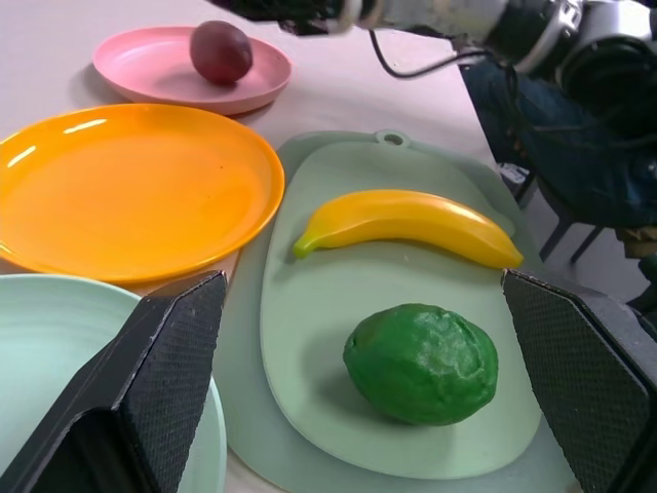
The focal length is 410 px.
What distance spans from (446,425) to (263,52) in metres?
0.445

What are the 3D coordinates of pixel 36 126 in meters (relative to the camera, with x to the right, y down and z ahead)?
(-0.213, -0.090, 0.291)

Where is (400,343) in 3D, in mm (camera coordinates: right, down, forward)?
(31, 40, 172)

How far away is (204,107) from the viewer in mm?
361

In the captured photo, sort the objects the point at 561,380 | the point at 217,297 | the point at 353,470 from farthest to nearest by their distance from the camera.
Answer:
the point at 353,470 > the point at 217,297 > the point at 561,380

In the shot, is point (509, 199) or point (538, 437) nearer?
point (538, 437)

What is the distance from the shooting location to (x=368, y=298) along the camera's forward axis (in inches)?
9.75

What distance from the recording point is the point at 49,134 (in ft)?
0.977

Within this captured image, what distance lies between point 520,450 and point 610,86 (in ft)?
0.923

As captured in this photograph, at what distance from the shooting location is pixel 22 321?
0.196 meters

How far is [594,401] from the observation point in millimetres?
67

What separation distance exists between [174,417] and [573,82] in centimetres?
36.5

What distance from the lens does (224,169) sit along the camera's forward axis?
31.6 centimetres

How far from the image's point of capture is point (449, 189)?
0.347 meters

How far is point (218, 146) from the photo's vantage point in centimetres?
33.3

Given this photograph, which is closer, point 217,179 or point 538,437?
point 538,437

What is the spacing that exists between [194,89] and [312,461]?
0.368 metres
